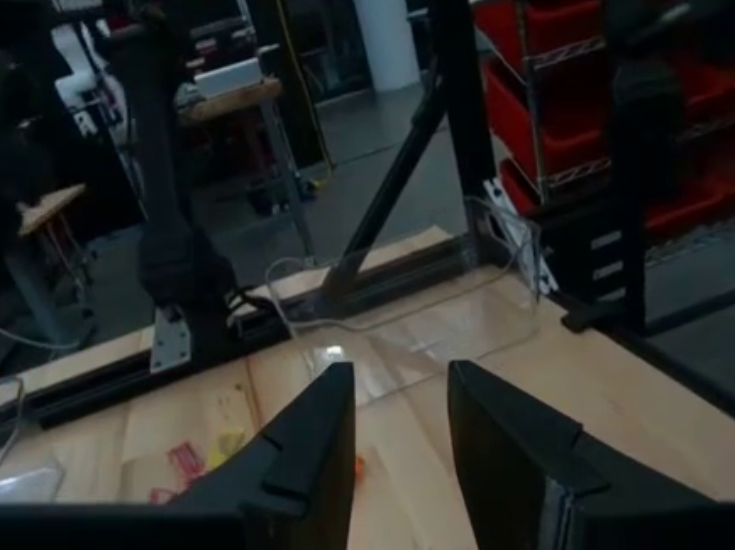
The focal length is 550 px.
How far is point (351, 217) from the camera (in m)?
3.267
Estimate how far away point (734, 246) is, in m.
2.093
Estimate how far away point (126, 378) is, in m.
0.656
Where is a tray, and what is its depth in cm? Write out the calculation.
Position in the image: (466, 315)
Edge pixels: (296, 340), (534, 264)
Span in pixels = √((534 - 296)² + (340 - 264)²) = 250 px
Real span ≈ 28.1 cm
Depth = focal length × real span / span in pixels = 550 × 28.1 / 250 = 61.8 cm
